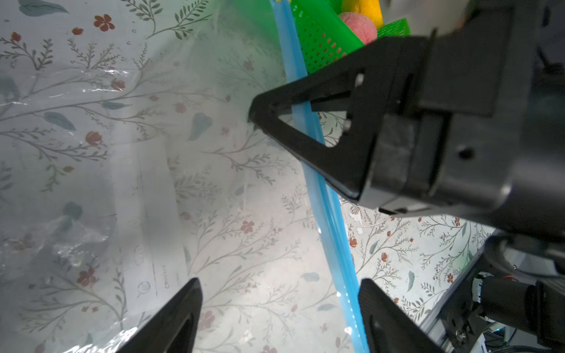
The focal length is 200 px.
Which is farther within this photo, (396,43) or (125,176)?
(125,176)

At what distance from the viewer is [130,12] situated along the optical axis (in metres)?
0.203

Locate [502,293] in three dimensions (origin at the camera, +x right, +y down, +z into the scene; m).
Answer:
(0.327, 0.163, 0.293)

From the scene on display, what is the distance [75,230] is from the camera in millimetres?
163

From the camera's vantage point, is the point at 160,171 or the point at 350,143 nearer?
the point at 350,143

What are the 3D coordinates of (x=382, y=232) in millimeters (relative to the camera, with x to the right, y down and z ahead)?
(144, 76, 285)

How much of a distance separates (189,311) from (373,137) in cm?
10.0

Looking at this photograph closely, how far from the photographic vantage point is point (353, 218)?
269mm

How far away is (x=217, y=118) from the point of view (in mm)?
221

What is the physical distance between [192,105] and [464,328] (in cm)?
47.5

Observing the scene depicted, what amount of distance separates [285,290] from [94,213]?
0.193 m

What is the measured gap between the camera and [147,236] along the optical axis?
18.1 cm

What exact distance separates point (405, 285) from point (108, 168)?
38.4 cm

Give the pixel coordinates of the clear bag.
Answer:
[147,189]

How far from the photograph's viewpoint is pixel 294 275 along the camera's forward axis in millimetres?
226

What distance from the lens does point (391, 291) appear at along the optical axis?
27.4 cm

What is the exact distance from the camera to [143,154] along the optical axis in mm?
189

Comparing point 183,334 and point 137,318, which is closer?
point 183,334
